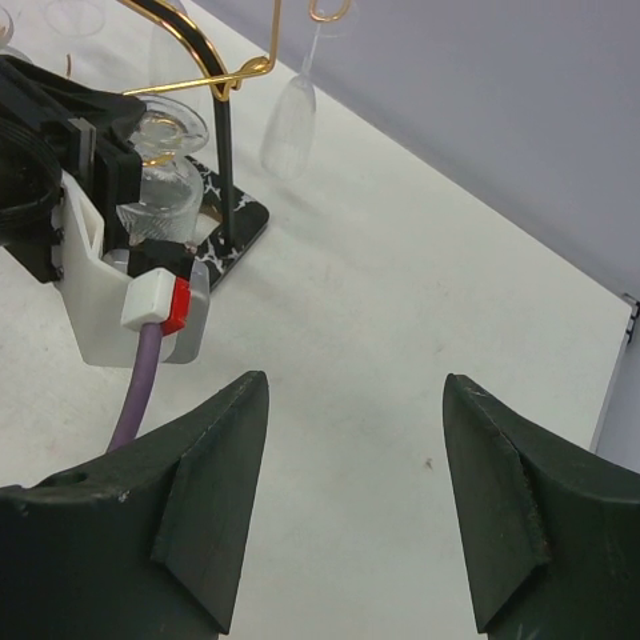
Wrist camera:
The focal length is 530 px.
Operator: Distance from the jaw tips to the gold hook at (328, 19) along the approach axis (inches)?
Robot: 14.4 in
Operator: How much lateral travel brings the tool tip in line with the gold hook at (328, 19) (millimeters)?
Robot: 26 mm left
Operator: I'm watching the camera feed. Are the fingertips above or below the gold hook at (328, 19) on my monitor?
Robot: below
